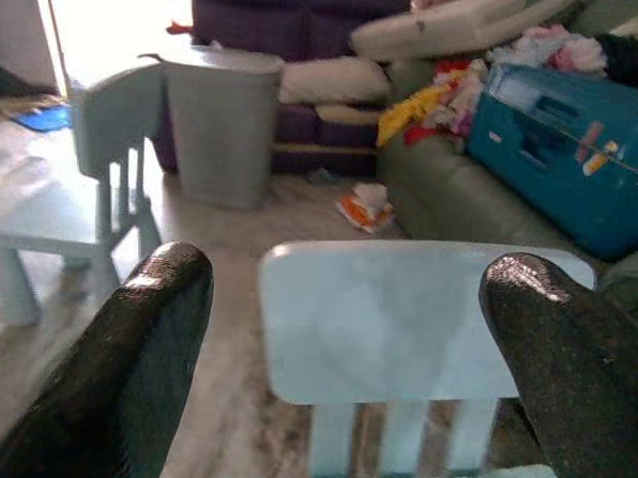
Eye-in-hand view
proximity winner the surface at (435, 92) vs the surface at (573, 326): The surface at (573, 326).
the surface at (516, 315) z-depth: 8.7 cm.
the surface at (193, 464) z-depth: 78.5 cm.
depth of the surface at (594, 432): 6.5 cm.
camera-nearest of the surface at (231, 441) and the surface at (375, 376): The surface at (375, 376).
